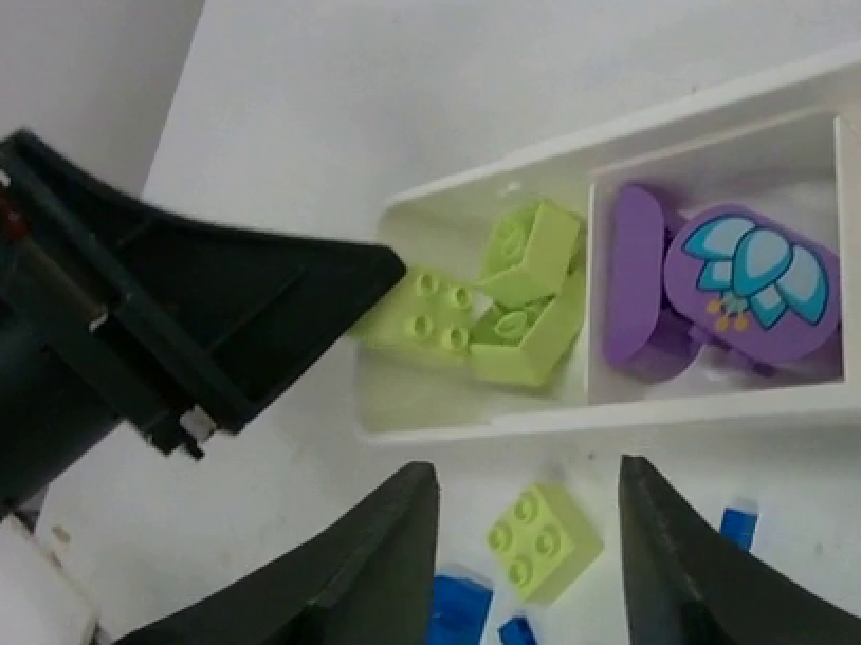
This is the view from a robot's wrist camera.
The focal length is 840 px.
<question>Reading the scene left to right like a line of text, which comes first, the chunky purple block at pixel (756, 284) or the yellow-green brick at pixel (544, 542)?</question>
<answer>the yellow-green brick</answer>
<question>If I exchange the positions of the chunky purple block at pixel (756, 284) and the yellow-green brick at pixel (544, 542), which way does the yellow-green brick at pixel (544, 542) travel in this photo, left or right?</question>
<answer>right</answer>
